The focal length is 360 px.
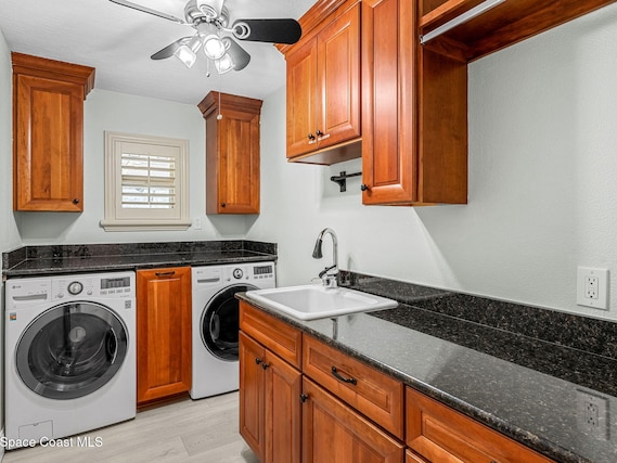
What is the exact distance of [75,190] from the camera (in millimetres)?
2678

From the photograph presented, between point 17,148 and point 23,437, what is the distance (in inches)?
72.8

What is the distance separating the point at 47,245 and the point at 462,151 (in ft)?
9.98

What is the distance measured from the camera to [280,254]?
3116mm

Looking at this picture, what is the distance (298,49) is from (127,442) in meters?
2.57

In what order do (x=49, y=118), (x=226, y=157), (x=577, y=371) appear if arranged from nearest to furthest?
(x=577, y=371)
(x=49, y=118)
(x=226, y=157)

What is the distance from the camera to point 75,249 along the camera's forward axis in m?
2.93

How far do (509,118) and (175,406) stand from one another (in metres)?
2.78

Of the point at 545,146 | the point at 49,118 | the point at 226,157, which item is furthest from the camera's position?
the point at 226,157

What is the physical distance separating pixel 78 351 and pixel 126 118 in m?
1.97

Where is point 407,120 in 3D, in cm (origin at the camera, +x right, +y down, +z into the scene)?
(38, -43, 140)

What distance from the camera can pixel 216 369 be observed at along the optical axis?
2.82 meters

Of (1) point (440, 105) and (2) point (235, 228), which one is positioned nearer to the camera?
(1) point (440, 105)

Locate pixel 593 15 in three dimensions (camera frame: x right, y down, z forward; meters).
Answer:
(0.91, -0.69, 1.17)

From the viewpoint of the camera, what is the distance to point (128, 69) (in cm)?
268

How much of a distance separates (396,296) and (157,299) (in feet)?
5.63

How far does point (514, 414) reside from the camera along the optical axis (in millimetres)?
782

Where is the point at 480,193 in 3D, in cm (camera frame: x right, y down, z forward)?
(70, -16, 149)

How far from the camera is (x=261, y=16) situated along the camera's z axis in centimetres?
204

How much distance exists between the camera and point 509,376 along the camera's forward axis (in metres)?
0.97

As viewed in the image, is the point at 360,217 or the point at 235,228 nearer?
the point at 360,217

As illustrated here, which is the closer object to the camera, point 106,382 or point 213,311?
point 106,382

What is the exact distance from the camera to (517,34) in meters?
1.33
